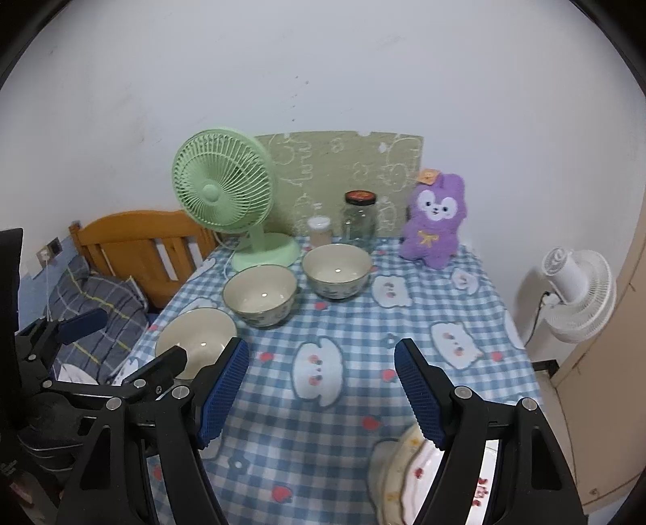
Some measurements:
- In this picture, how far from the camera is point (460, 352) (cm)? Tell me briefly.
- Point (460, 352) sits about 33.9 cm away.
- Find the depth of point (460, 285). (Unit: cm) Tell me briefly.
- It's about 46.4 cm away.
- From where the camera is, is point (492, 318) the more distant one compared to point (157, 353)? True or false?
- True
- Range to point (374, 193) (cm)? Tell me briefly.
- The depth is 57.5 cm.
- Given point (318, 427) and point (214, 379), return the one closer to the camera. Tell me briefly.
- I'd say point (214, 379).
- What is the Euclidean distance between point (374, 193) and point (214, 379) (cm)? Tell me briefly.
- roughly 57.6 cm
- What's the as-the-crow-flies distance from point (318, 427) to point (492, 318) (cm)? Tell me briefly.
- About 36.5 cm.
